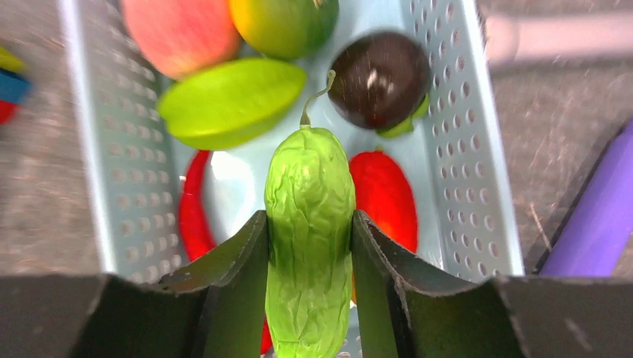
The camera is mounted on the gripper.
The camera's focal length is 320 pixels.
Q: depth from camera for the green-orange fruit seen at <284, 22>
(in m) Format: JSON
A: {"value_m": 0.180}
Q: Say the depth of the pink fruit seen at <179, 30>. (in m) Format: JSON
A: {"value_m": 0.186}
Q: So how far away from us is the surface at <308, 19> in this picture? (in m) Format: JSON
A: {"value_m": 0.182}
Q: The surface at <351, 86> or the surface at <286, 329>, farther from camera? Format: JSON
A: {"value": "surface at <351, 86>"}
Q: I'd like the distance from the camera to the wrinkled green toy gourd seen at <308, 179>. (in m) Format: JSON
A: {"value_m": 0.124}
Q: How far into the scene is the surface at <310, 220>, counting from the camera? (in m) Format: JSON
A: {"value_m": 0.125}
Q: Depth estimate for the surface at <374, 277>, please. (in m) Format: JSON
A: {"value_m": 0.087}
